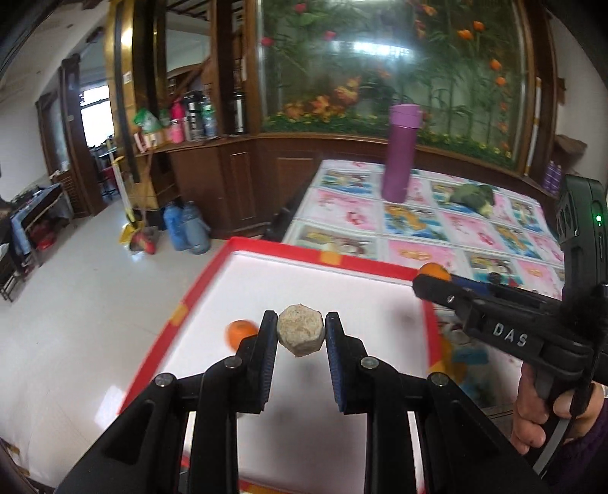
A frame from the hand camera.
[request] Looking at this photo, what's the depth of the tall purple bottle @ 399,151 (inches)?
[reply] around 16.5 inches
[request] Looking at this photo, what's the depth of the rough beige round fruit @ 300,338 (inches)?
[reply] around 4.2 inches
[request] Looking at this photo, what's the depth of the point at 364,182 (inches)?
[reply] around 22.4 inches
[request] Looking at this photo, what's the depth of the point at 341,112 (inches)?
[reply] around 46.7 inches
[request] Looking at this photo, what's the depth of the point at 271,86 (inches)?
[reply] around 46.2 inches
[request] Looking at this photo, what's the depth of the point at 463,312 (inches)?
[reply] around 4.3 inches
